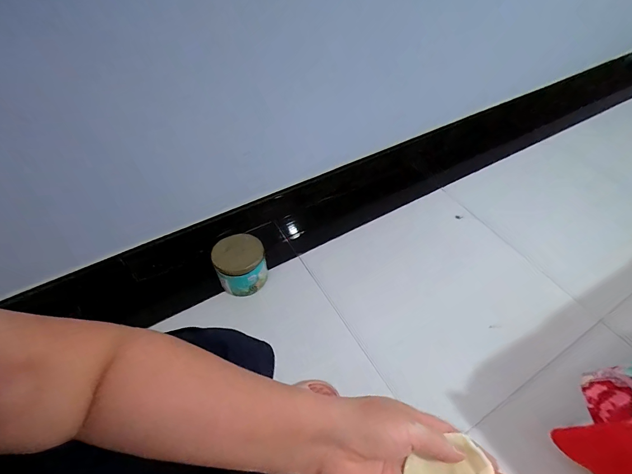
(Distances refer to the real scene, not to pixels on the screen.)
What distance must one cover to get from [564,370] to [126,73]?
1046 millimetres

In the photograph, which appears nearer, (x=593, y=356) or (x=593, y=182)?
(x=593, y=356)

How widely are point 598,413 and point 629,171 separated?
115.6 cm

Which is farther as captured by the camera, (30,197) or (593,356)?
(593,356)

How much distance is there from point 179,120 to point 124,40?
0.912 feet

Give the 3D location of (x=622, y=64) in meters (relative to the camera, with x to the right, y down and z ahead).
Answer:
(1.585, -0.893, 1.662)

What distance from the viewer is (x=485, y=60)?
1.117m

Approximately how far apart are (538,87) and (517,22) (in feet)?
1.232

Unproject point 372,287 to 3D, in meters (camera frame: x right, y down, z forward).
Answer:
(0.161, 0.143, 0.918)

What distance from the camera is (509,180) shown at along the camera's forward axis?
1212mm

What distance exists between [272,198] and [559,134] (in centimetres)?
128.2

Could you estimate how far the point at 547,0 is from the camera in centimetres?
110.3

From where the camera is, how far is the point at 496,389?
2.477 feet

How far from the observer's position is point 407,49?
0.872 m

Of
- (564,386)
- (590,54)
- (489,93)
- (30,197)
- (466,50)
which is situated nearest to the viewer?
(30,197)

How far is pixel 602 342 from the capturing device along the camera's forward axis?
825mm

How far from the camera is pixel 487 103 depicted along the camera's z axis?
4.102 ft

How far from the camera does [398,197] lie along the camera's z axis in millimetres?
1339

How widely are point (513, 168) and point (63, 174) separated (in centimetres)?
141.9

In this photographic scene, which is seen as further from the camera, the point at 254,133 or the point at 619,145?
the point at 619,145

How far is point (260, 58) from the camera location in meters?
0.486

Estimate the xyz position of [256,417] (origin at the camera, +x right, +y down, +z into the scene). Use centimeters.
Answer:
(-4.5, 13.9, 24.7)

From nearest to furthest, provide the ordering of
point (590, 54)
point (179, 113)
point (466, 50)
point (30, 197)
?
point (179, 113) < point (30, 197) < point (466, 50) < point (590, 54)
